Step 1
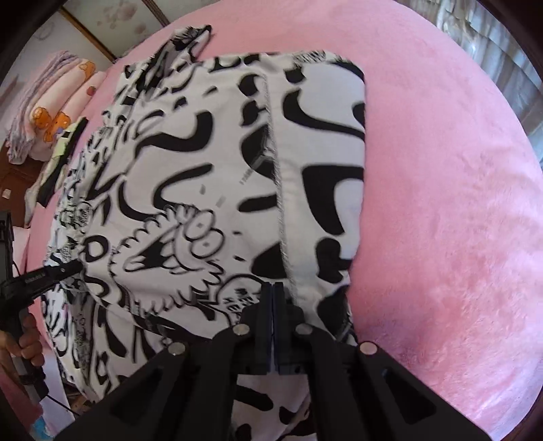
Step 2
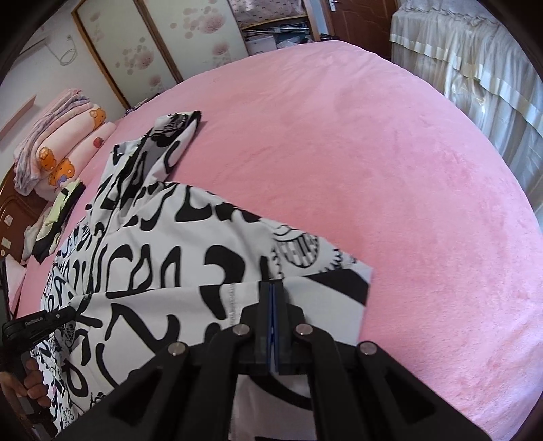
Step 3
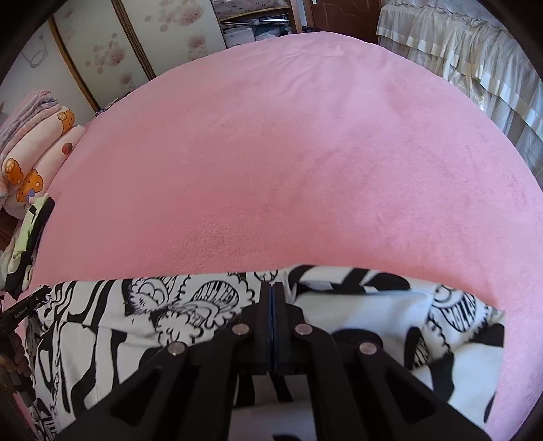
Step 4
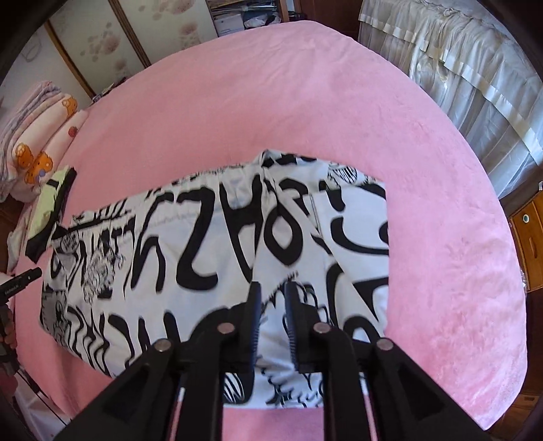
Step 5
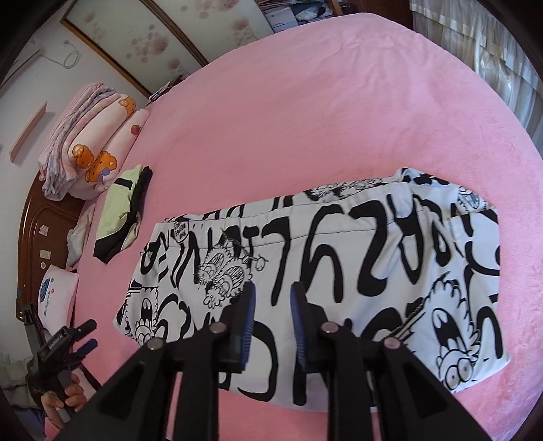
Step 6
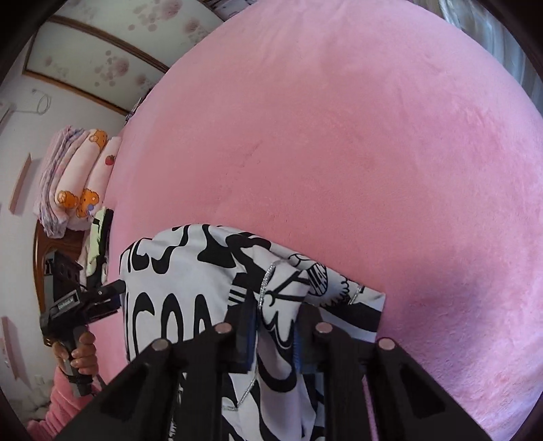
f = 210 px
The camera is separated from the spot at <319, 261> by 15.0 cm.
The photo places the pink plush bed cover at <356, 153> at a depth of 15.0 cm.
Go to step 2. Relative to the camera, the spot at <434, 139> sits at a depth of 17.5 cm.
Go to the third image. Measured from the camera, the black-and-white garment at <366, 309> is 9.6 cm away.
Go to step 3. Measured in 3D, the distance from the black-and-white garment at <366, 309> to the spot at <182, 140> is 26.7 cm.
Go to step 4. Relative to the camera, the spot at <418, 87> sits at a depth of 30.1 cm.
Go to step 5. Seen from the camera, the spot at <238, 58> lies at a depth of 74.3 cm.
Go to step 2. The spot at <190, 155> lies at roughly 28.6 cm from the camera.
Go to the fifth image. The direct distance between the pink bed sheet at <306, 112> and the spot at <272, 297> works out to 35.4 cm.
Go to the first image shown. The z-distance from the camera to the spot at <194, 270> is 14.3 cm.
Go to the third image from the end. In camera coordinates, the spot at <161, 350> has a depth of 6.1 cm.
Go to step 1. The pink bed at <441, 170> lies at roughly 11.3 cm from the camera.
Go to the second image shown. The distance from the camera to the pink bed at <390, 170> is 17.0 cm.
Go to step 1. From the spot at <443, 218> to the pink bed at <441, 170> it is 3.9 cm.
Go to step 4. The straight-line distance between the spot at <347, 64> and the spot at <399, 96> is 18.5 cm.
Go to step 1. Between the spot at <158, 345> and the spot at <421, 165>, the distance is 25.0 cm.
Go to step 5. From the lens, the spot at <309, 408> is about 15.8 cm away.
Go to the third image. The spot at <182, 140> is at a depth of 23.3 cm.
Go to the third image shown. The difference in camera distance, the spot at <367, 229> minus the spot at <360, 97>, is -8.7 cm.
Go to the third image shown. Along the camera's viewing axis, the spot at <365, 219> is 13.0 cm out.
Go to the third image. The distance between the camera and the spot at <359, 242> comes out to 12.3 cm.
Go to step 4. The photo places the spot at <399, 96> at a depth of 29.4 cm.
